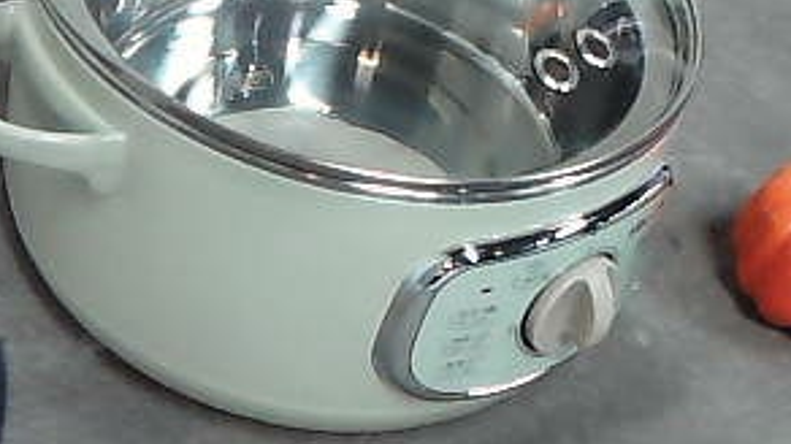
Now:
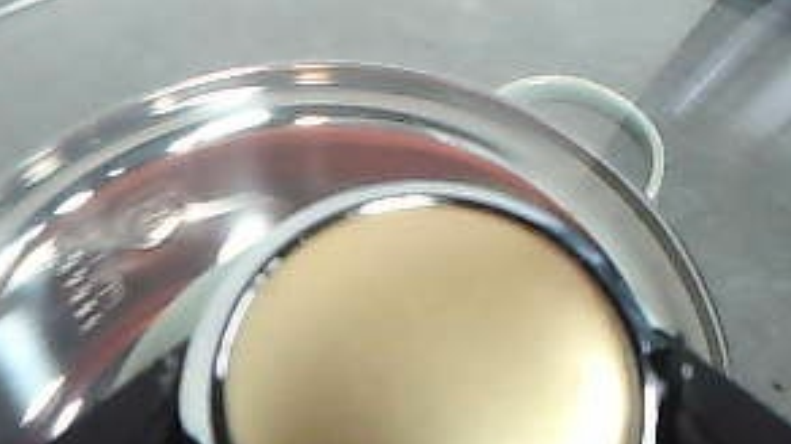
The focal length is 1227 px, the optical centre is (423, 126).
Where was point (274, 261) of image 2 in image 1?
moved
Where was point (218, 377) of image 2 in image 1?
moved
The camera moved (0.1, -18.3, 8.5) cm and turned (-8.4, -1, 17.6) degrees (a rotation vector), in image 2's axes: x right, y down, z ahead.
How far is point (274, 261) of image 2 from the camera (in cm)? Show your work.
Match in image 1: it moved, so can't triangulate
Estimated depth ≈ 11.1 cm
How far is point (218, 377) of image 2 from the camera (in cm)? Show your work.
Match in image 1: it moved, so can't triangulate
Estimated depth ≈ 10.5 cm
